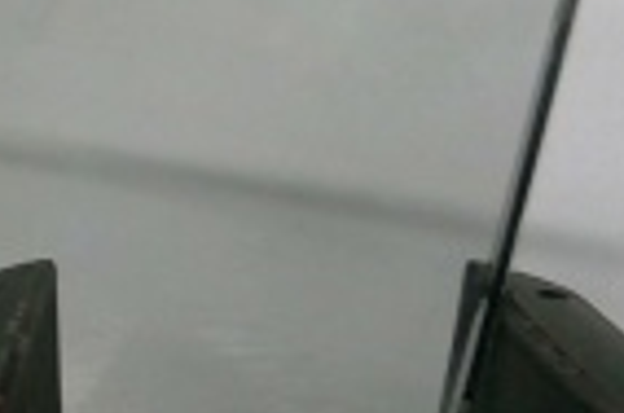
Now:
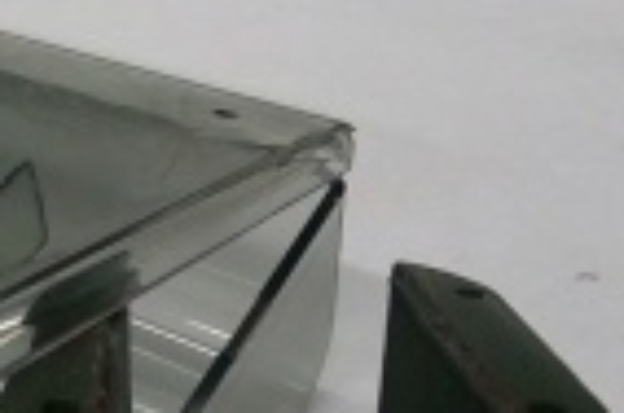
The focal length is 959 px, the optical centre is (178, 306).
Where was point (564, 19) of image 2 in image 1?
out of view
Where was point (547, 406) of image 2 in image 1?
on the gripper
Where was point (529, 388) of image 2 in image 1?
on the gripper
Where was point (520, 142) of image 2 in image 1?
out of view
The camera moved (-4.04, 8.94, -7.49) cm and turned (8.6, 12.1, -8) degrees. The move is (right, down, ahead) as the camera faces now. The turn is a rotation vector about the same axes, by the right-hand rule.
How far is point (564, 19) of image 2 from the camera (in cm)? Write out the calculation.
Match in image 1: out of view, so can't triangulate
Depth ~ 23.2 cm
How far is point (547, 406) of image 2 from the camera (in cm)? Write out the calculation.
Match in image 1: it moves with the camera, so can't triangulate
Depth ~ 7.5 cm
